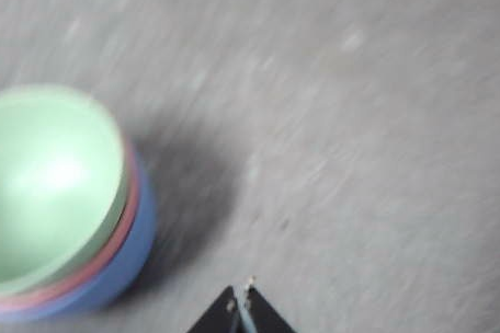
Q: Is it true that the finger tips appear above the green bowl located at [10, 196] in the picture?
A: no
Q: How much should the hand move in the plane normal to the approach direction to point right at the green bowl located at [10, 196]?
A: 17.4 cm to the left, 6.0 cm down
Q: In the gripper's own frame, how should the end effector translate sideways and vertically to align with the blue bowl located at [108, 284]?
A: 8.4 cm to the left, 9.0 cm down
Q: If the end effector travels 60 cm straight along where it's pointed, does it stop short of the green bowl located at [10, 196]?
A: no
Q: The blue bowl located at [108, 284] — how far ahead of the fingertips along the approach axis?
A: 16.1 cm
